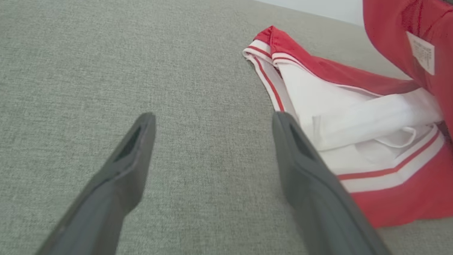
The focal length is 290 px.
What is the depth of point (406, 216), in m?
0.215
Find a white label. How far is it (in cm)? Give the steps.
Location: (423, 48)
Edge pixels: (407, 32), (434, 64)
Size in pixels = √((434 − 407)² + (64 − 32)²) = 42 px
Physical size ≈ 3.1 cm
Distance = focal length × physical size ÷ size in pixels = 290 × 3.1 ÷ 42 = 21.4 cm
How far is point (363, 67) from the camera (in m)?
0.359
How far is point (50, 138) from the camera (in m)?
0.178
